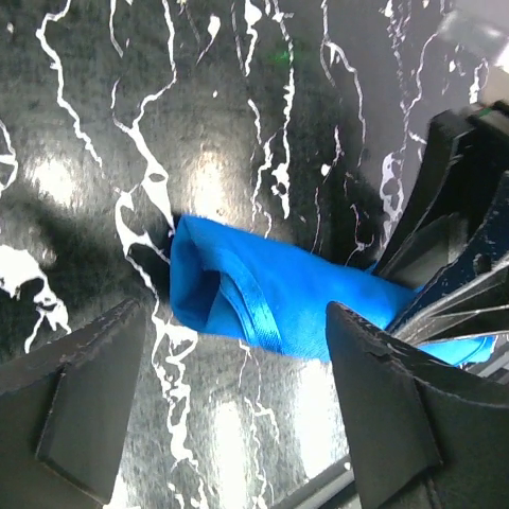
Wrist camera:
Estimate the distance from the fingertips to the blue cloth at (247, 286). Give it in cm. Return JSON.
Answer:
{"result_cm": 2}
